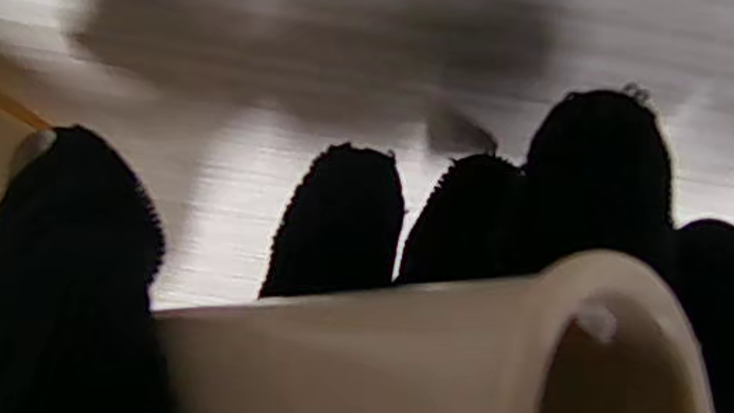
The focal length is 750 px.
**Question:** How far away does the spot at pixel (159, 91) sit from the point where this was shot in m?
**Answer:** It's roughly 0.133m from the lens.

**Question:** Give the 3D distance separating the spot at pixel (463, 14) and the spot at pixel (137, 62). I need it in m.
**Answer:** It comes to 0.056m.

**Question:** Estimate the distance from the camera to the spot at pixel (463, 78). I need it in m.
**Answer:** The spot at pixel (463, 78) sits about 0.116m away.

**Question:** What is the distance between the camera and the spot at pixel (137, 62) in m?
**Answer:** About 0.126m from the camera.

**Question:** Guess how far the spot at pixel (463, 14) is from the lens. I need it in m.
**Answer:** Depth: 0.103m.

